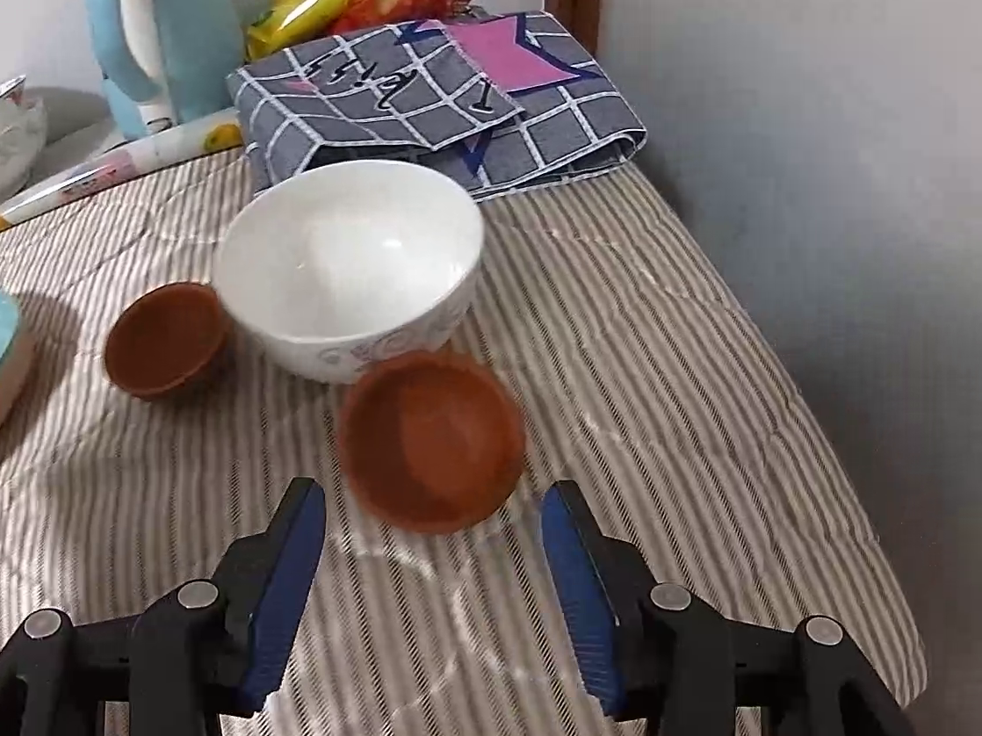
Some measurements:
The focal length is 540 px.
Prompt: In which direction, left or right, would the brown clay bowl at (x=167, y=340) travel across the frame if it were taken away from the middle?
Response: Left.

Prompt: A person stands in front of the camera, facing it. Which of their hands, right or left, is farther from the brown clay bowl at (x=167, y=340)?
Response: Left.

